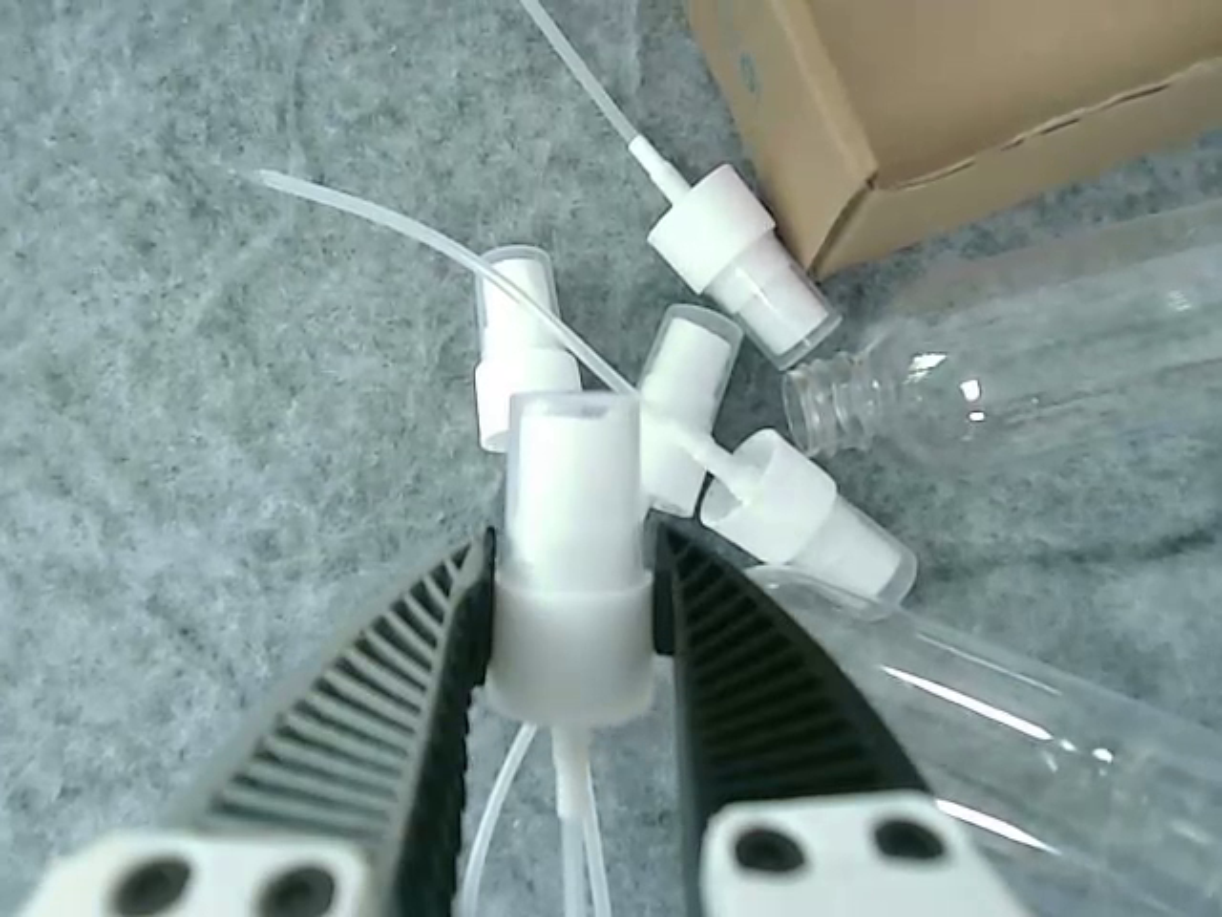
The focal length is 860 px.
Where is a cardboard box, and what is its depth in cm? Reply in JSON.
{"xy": [917, 115], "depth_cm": 18.3}
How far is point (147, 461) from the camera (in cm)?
18.7
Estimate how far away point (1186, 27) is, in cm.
18.1
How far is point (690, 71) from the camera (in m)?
0.184
